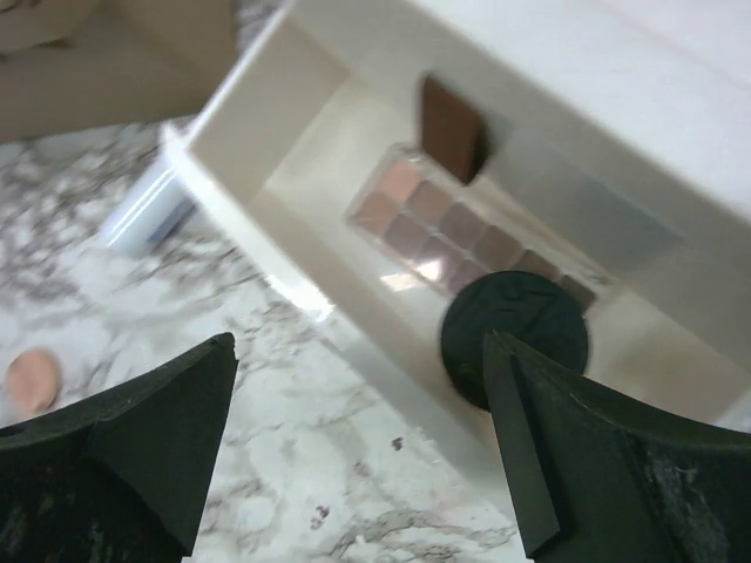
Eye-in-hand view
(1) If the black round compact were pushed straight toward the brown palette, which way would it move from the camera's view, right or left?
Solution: left
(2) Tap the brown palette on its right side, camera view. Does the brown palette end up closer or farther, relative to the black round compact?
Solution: farther
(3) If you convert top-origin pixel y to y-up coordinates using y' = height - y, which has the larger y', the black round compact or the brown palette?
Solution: the brown palette
